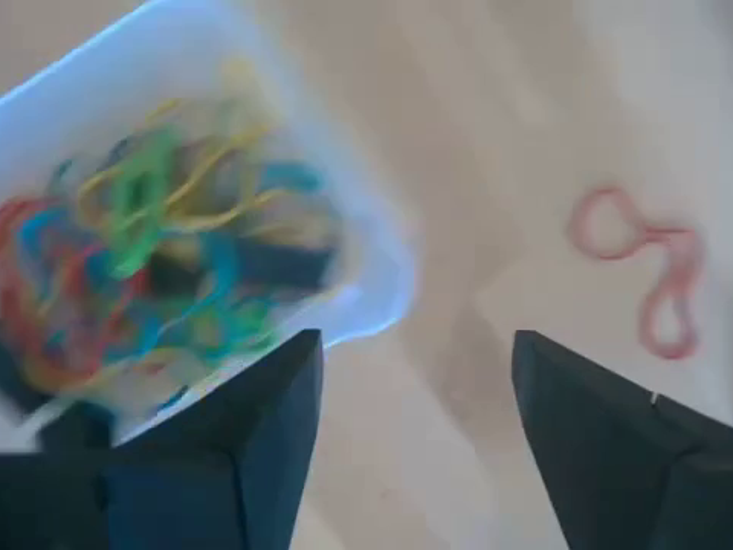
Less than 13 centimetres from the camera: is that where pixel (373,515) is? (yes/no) No
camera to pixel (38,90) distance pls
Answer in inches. That's 9.2 inches.
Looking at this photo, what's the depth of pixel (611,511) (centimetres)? Approximately 7.0 centimetres.
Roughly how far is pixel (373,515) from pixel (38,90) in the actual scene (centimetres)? My estimate is 27.8 centimetres.
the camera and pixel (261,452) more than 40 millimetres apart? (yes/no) Yes
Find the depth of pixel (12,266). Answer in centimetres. Roughly 23.4 centimetres.
